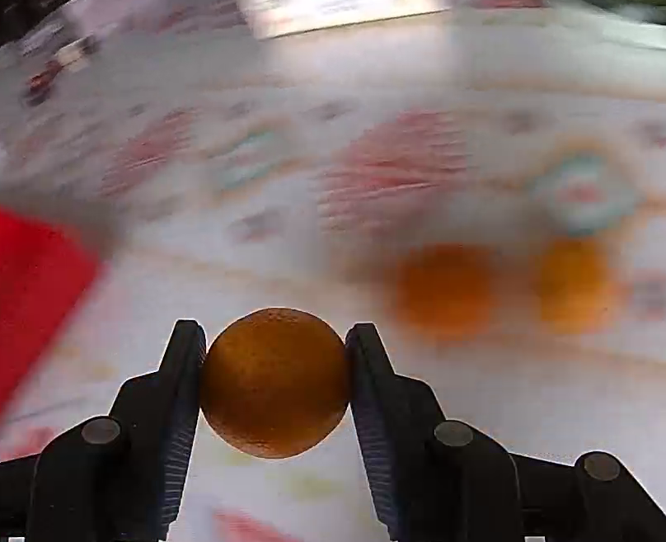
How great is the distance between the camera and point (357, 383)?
0.107 metres

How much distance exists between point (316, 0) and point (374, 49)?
6.2 cm

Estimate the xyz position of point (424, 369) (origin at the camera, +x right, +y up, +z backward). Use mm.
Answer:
(33, -36, -179)

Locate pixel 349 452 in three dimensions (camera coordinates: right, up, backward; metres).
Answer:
(0.007, -0.063, -0.168)

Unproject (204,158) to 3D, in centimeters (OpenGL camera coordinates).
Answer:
(-7.9, 6.9, -29.9)

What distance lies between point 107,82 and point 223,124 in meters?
0.213

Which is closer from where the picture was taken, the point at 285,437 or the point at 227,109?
the point at 285,437

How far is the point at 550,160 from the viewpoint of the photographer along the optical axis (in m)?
0.213

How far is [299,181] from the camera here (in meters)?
0.259

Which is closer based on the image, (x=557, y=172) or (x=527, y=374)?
(x=527, y=374)

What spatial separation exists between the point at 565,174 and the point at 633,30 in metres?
0.110

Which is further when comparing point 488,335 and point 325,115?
point 325,115

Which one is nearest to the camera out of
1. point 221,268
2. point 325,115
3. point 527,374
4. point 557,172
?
point 527,374

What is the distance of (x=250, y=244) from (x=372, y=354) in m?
0.149

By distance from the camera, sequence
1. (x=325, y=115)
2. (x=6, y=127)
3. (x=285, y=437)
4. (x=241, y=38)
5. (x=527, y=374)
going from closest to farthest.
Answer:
(x=285, y=437) → (x=527, y=374) → (x=325, y=115) → (x=241, y=38) → (x=6, y=127)

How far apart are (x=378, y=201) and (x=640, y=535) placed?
19.2cm

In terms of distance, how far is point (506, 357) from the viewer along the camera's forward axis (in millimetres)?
171

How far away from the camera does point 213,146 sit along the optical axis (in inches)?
11.93

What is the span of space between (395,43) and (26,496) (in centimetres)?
32.2

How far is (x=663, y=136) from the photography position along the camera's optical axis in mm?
198

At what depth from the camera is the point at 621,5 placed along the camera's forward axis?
0.231 metres

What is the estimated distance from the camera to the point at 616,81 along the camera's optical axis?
0.227 m

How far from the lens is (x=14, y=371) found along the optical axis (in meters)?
0.223
